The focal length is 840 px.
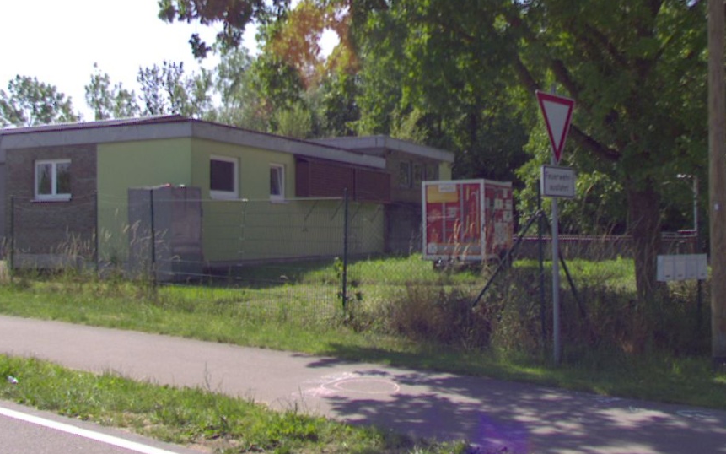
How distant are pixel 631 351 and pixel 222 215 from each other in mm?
13843

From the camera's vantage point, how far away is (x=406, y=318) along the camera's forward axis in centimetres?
1091

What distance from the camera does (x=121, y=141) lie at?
70.8ft

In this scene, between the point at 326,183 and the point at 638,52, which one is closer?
the point at 638,52

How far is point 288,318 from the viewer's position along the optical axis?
39.6ft

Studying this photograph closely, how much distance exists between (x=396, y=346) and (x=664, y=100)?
4313 millimetres

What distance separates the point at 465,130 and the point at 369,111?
29.5 ft

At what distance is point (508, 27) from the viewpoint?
344 inches

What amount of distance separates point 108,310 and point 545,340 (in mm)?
7247

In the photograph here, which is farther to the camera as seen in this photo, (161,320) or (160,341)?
(161,320)

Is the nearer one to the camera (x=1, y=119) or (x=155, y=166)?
(x=155, y=166)

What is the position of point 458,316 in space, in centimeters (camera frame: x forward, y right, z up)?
(1047, 116, -107)

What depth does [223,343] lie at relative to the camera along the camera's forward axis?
1013cm

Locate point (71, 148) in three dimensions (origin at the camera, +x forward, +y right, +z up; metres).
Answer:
(22.40, -7.95, 2.07)

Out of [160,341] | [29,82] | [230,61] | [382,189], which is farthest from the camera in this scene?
[29,82]

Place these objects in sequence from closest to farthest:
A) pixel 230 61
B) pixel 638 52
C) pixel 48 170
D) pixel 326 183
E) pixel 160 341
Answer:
pixel 160 341 < pixel 638 52 < pixel 48 170 < pixel 326 183 < pixel 230 61

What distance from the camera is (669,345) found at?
11079mm

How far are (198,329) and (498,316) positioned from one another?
4.11 metres

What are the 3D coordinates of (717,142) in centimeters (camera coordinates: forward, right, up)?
(940, 383, 90)

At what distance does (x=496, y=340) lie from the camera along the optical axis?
10.00 meters

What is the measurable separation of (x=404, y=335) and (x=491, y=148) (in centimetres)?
3738

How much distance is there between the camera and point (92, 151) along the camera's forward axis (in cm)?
2211

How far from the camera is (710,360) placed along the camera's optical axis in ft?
36.7
